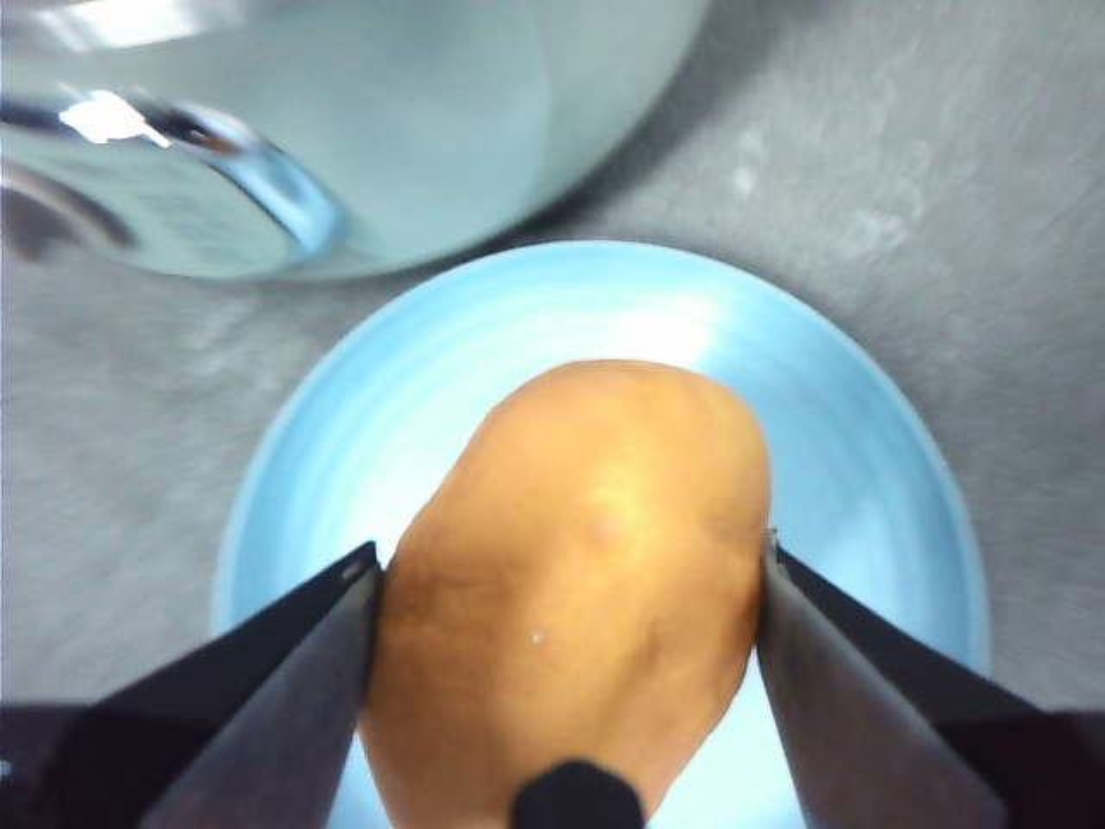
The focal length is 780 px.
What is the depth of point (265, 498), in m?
0.23
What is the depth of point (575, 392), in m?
0.12
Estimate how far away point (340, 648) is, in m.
0.11
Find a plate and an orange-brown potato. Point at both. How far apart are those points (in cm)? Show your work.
Plate: at (382, 418), depth ≈ 23.8 cm
Orange-brown potato: at (570, 612), depth ≈ 10.0 cm
Difference in the image plane ≈ 6.2 cm
Depth difference = 23.8 - 10.0 = 13.8 cm
Total distance = √(difference in the image plane² + depth difference²) = √(6.2² + 13.8²) = 15.1 cm
